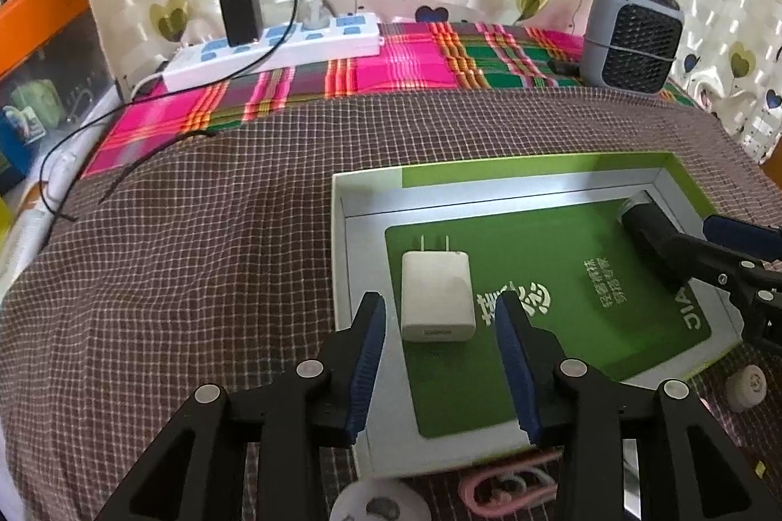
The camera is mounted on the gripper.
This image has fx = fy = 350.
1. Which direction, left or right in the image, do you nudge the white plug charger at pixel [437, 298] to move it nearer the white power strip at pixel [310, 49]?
left
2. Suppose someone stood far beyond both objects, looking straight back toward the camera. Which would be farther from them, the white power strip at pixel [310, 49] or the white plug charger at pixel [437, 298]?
the white plug charger
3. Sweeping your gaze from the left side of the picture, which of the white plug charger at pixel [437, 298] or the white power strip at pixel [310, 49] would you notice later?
the white plug charger
